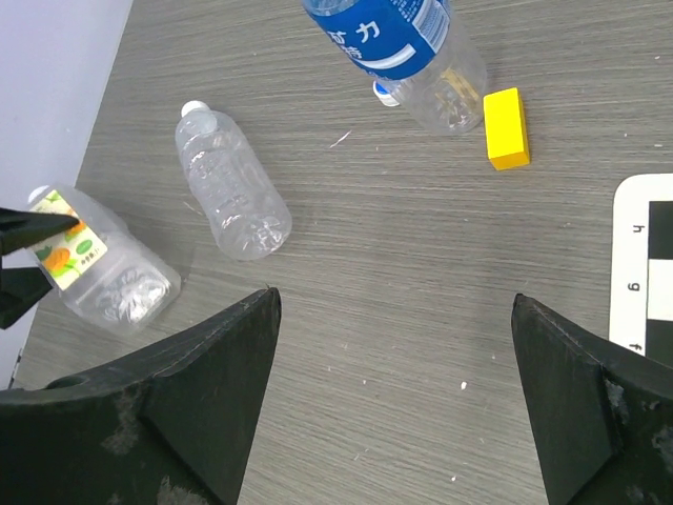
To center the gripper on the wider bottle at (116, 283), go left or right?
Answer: Left
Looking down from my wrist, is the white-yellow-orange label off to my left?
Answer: Yes
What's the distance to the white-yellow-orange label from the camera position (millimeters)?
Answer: About 418 mm
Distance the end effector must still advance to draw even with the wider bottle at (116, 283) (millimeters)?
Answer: About 167 mm
